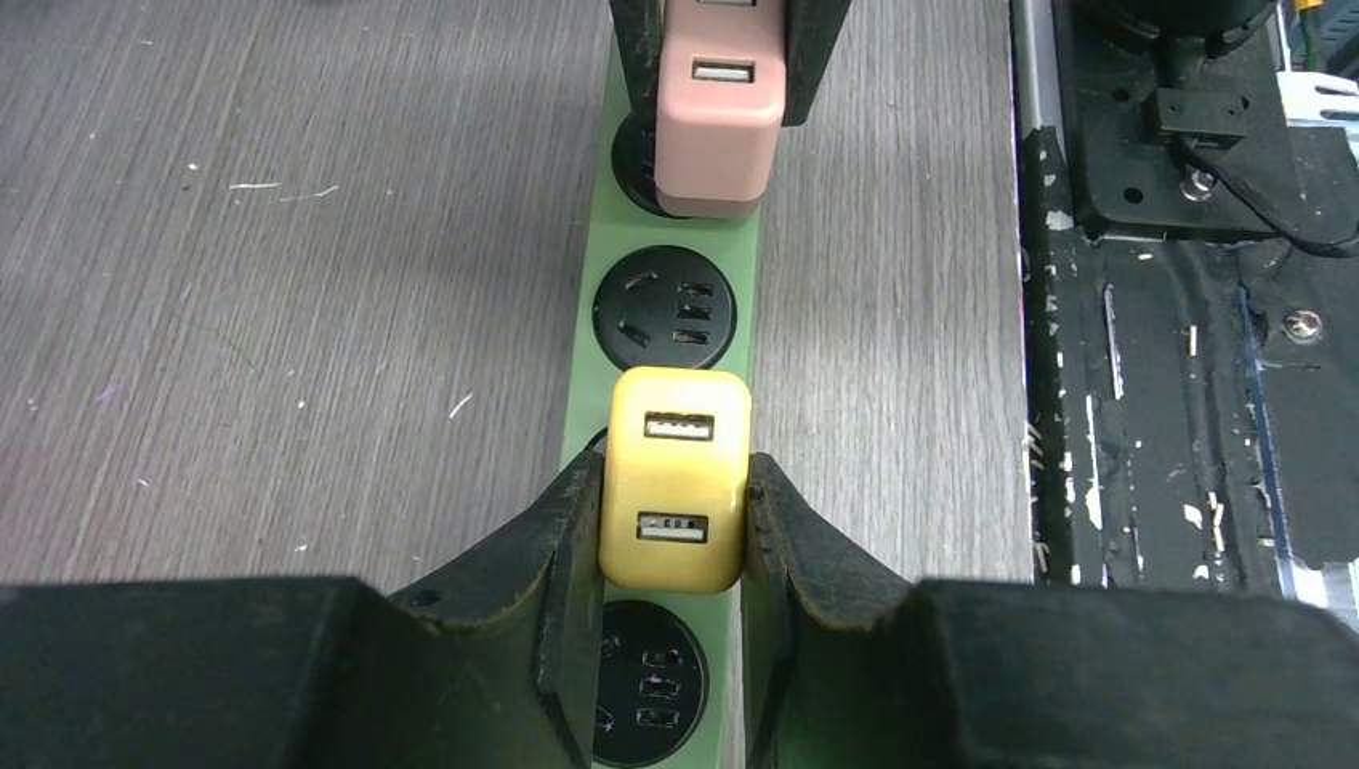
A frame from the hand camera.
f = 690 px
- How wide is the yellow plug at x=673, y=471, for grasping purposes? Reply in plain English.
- Somewhere near 2.5 centimetres.
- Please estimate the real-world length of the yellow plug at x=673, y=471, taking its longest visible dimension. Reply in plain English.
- Around 3.9 centimetres long.
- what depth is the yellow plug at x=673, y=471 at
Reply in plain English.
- Estimated at 12.3 centimetres.
